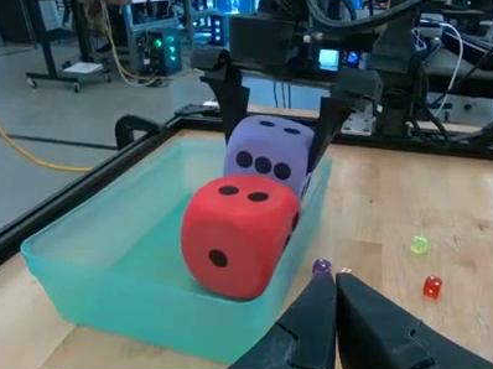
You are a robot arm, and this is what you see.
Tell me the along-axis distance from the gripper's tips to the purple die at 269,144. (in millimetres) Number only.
267

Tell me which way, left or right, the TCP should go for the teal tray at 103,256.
left

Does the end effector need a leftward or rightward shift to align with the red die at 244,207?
left

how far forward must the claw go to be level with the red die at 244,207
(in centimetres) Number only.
19.6

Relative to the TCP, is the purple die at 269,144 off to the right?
no

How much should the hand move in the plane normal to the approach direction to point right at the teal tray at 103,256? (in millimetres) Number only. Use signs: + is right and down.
-188, 106

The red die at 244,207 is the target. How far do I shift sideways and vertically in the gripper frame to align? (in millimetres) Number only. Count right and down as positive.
-50, 43

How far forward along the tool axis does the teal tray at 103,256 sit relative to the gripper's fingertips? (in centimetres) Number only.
23.7

